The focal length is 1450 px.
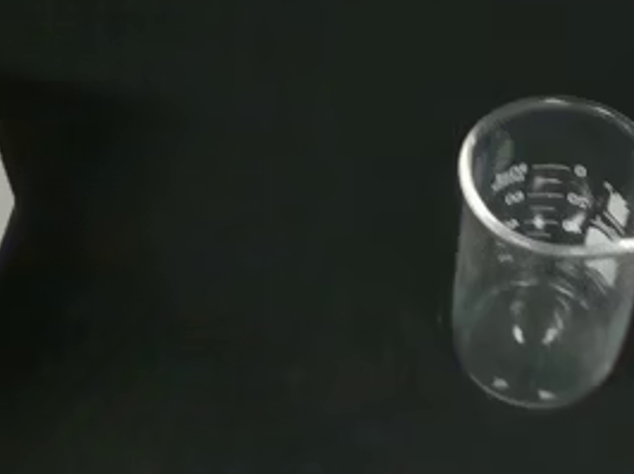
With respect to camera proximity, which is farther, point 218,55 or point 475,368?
point 218,55

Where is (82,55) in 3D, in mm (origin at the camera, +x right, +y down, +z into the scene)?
(-75, -59, 491)

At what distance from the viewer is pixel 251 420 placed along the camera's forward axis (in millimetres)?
407

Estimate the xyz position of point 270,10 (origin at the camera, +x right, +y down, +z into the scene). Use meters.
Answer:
(-0.015, -0.077, 0.505)

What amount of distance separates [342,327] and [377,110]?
86 millimetres

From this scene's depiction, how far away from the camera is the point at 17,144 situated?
0.468 meters

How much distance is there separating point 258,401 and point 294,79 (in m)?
0.124

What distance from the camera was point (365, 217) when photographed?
1.476ft

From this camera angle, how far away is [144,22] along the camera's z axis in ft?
1.642

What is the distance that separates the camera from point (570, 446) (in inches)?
15.77

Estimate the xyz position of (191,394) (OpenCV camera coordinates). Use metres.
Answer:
(-0.035, 0.044, 0.412)

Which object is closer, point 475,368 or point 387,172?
point 475,368

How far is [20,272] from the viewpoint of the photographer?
1.437ft

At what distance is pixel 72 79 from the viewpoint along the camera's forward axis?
19.08 inches

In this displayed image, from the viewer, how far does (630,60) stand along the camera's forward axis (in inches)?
19.33

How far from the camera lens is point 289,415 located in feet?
1.337

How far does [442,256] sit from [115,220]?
0.323 feet

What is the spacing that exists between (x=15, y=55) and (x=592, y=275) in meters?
0.222

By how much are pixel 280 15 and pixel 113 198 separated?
9.4cm

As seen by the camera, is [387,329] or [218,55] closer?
[387,329]

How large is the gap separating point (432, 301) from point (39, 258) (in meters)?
0.115
